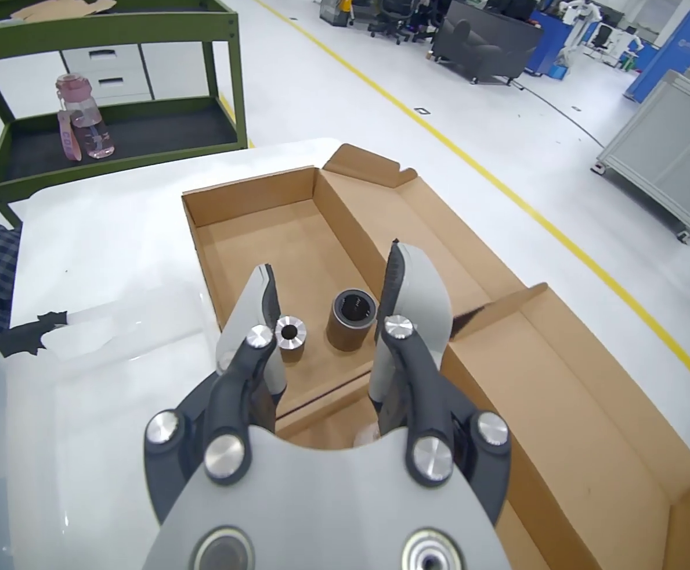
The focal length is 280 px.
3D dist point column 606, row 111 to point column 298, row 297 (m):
5.8
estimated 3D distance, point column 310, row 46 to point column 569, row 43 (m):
4.5
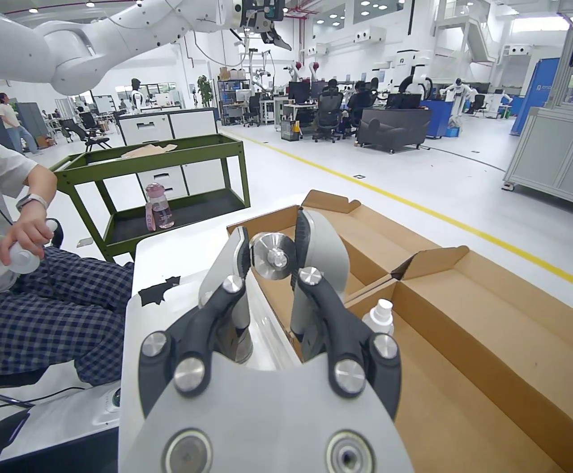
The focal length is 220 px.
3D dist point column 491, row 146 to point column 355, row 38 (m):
4.4
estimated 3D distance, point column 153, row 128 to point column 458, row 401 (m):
2.1
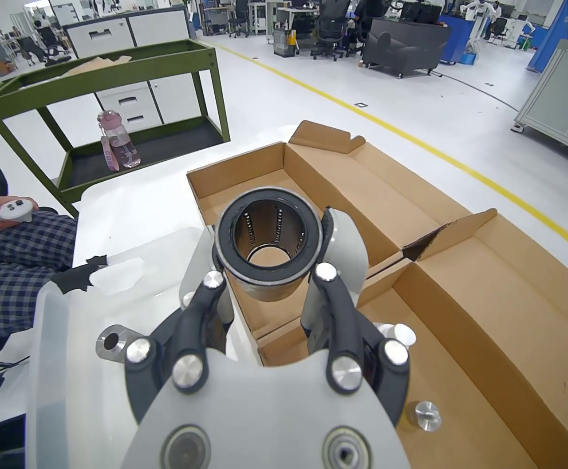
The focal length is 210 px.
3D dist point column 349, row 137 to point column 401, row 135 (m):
1.7
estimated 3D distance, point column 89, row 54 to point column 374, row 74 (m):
3.5
